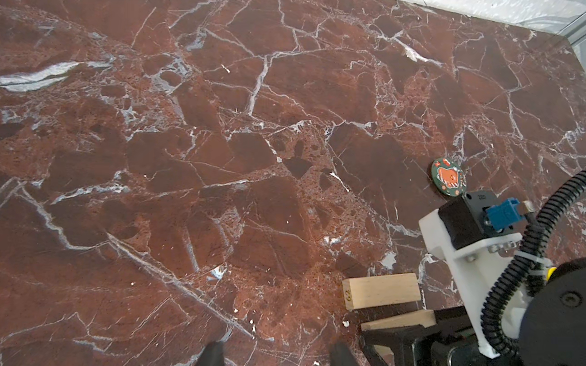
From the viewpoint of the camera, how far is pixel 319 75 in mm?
377

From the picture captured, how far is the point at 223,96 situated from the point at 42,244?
0.650ft

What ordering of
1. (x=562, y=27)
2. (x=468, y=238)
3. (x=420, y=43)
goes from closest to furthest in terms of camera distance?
(x=468, y=238), (x=420, y=43), (x=562, y=27)

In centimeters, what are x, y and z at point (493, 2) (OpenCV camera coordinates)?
(37.0, -31.3, 58.3)

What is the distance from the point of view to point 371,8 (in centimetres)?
46.1

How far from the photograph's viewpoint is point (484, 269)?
0.657 ft

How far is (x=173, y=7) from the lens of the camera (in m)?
0.34

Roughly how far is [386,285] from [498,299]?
12.1cm

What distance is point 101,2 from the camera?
0.31 metres

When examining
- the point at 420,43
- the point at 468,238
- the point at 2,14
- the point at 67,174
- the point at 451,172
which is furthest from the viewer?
the point at 420,43

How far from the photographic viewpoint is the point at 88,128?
0.855 ft

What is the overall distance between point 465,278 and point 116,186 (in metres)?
0.27

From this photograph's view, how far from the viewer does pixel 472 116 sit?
1.478 ft

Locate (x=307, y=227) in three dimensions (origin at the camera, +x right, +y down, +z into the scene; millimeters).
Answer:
(13, 41, 299)

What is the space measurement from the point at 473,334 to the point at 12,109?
382 millimetres

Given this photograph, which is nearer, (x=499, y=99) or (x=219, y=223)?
(x=219, y=223)

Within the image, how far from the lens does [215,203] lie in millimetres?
276

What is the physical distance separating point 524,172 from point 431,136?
0.521 ft

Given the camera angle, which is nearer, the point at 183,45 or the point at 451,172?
the point at 183,45

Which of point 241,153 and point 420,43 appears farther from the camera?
point 420,43

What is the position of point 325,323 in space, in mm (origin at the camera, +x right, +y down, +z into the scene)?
(29, 118, 272)

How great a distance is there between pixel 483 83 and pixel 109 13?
51.8 centimetres

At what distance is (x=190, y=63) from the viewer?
32.0cm
